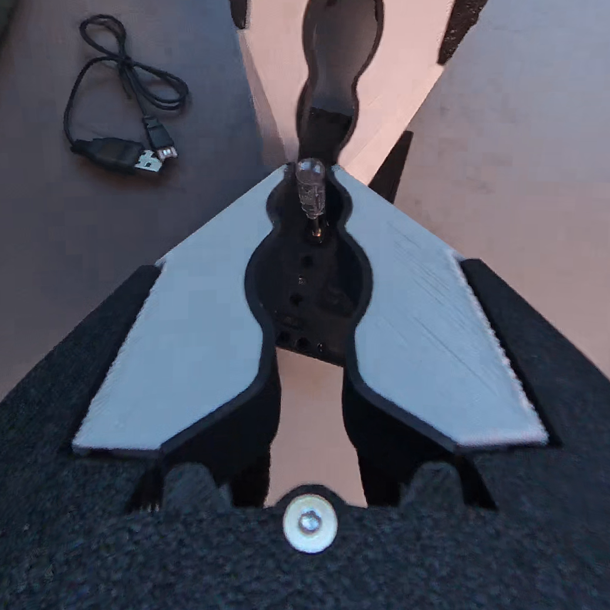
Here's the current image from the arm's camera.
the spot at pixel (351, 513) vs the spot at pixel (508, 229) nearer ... The spot at pixel (351, 513).
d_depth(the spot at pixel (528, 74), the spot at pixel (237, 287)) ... 4.9 inches.
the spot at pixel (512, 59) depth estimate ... 8.5 inches.
